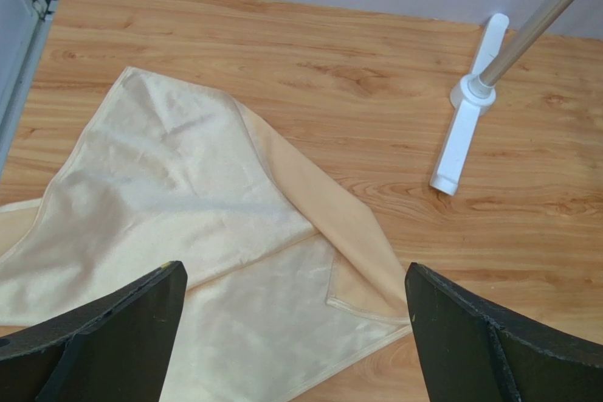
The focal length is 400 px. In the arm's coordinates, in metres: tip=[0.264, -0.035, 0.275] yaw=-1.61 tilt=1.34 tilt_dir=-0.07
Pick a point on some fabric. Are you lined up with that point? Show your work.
Fabric: at (185, 186)
Where the gripper would land if lowered vertically: (260, 361)
Gap right in the picture ≈ -0.097 m
Gap up in the picture ≈ 0.188 m
Picture right, in the arm's axes = (cos(yaw), sin(yaw)) = (cos(-1.61), sin(-1.61)) = (-0.039, -0.999)
Picture up, in the arm's axes = (-sin(yaw), cos(yaw)) = (0.999, -0.039)
Move = gap right × picture right + gap up × picture up = -0.097 × (-0.039, -0.999) + 0.188 × (0.999, -0.039) = (0.192, 0.090) m
Target = tip + move = (0.264, -0.035) + (0.192, 0.090) = (0.456, 0.055) m
Length of the move = √(0.192² + 0.090²) = 0.212 m
Lined up (within 0.02 m)? 0.212 ≥ 0.02, so no
